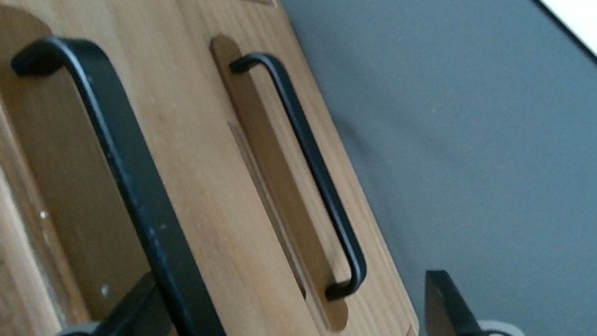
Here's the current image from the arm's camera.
Prompt: Which way should you move, and how far in each direction, so you point directly at the black handle located at (x=136, y=185)?
Response: Approximately 5 centimeters to the left and 4 centimeters up.

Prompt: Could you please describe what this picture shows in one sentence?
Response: A tilted close-up shows light wooden furniture with black bar handles beside a plain grey-blue surface, with dark gripper parts visible at the bottom edge.

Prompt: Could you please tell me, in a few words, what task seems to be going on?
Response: Possibly reaching to pull a handle

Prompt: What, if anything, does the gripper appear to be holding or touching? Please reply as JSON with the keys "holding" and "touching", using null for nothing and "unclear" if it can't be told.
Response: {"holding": null, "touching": "unclear"}

